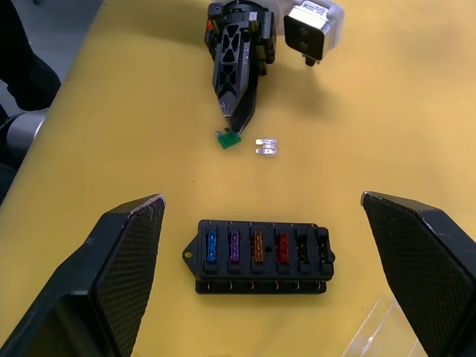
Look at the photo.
Determine the length of the fuse box @ (259, 256). (Unit: cm) Round it. Write numbers in words.
=> ten centimetres
How wide should I open the fingers to get around the fuse box @ (259, 256)? (Unit: cm) Round it. Write numbers in words.
=> five centimetres
Camera distance of the fuse box @ (259, 256)? (Unit: cm) Round it. Write numbers in words.
=> nineteen centimetres
